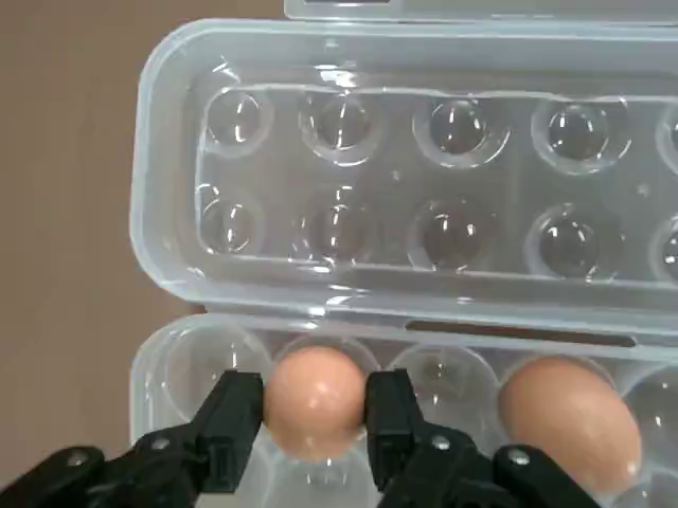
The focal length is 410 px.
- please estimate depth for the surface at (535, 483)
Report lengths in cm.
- around 8.2 cm
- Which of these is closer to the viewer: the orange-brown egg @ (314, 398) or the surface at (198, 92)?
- the orange-brown egg @ (314, 398)
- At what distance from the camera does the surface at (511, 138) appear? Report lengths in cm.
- around 16.4 cm
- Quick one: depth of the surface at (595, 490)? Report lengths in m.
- around 0.146 m
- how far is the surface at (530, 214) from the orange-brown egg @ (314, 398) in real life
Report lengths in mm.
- around 112 mm
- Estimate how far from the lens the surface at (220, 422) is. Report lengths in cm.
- around 10.4 cm
